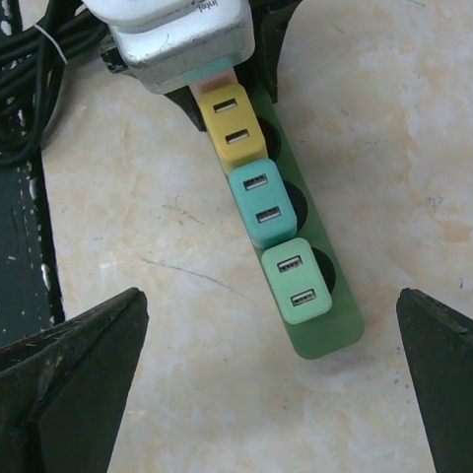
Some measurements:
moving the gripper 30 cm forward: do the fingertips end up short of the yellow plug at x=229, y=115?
No.
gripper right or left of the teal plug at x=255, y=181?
right
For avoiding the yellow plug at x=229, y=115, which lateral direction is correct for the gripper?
right
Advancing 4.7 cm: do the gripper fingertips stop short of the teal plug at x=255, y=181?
Yes.
